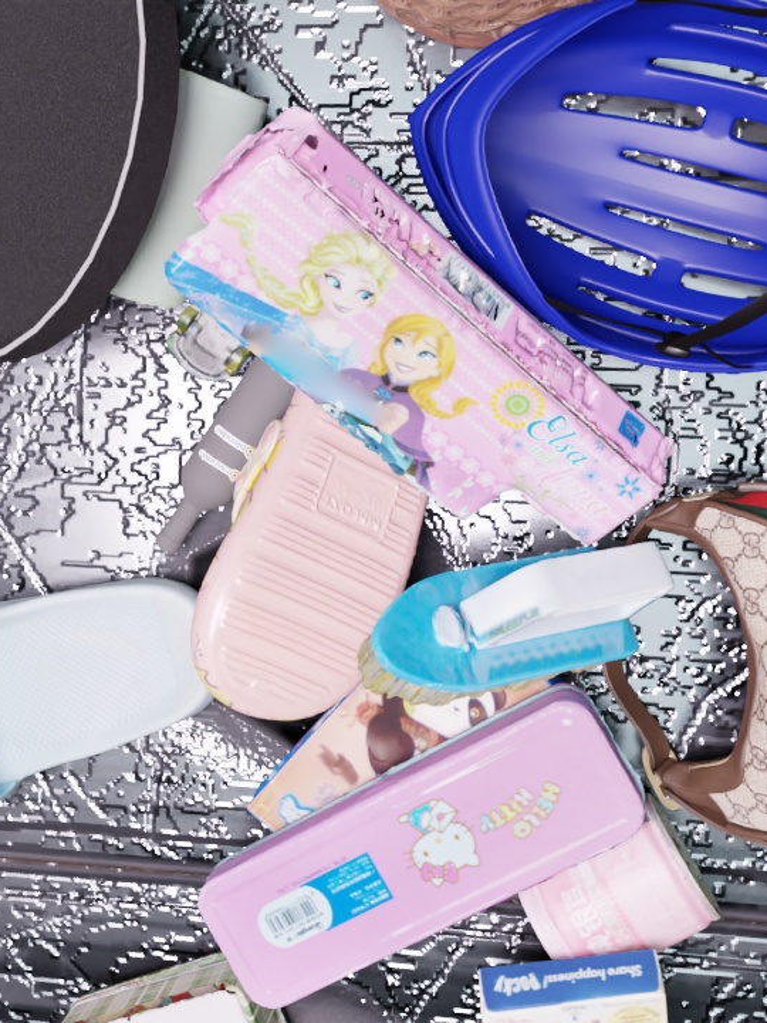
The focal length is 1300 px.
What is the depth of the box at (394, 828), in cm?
61.6
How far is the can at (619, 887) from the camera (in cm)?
62.4
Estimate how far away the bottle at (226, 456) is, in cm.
64.5
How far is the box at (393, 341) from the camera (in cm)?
55.7
